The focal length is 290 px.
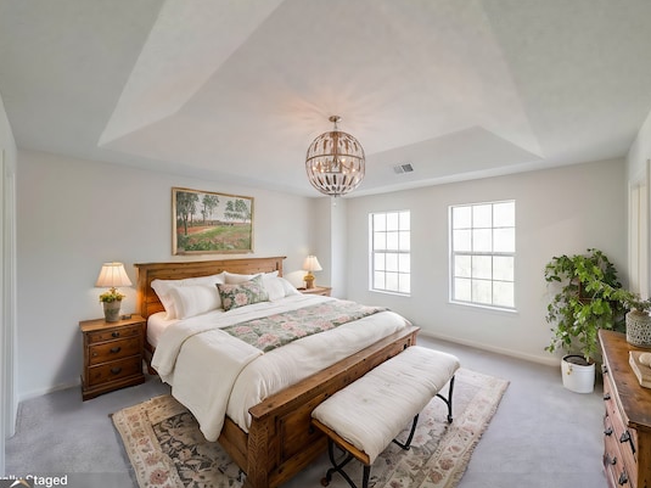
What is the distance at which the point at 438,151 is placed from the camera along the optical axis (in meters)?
3.18

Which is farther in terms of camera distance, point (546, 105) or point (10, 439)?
point (10, 439)

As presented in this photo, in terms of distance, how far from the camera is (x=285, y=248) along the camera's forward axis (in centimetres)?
505

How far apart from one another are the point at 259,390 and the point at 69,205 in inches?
113

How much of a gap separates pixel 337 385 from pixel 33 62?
2551 millimetres

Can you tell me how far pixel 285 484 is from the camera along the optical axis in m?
1.83

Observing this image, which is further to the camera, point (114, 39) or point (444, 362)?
point (444, 362)

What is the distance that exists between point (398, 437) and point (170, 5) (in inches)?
116

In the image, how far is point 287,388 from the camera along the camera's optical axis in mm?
1906

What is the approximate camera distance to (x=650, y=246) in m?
2.01

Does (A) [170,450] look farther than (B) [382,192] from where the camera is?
No

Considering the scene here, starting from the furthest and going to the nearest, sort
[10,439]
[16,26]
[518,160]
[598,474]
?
[518,160], [10,439], [598,474], [16,26]

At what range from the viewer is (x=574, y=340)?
3059mm

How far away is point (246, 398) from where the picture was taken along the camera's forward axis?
1.78 meters

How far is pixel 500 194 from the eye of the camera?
12.0 ft

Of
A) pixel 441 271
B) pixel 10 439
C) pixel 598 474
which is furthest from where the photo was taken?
pixel 441 271

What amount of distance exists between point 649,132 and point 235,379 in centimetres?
335

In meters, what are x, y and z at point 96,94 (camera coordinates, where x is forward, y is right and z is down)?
(1.94, -1.42, -0.94)

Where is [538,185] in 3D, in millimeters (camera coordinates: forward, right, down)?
(3350, 2628, -715)

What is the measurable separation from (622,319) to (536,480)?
2.00 metres

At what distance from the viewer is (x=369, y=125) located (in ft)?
9.03

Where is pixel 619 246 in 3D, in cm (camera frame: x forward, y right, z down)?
(283, 313, 3)

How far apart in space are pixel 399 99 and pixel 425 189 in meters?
2.33
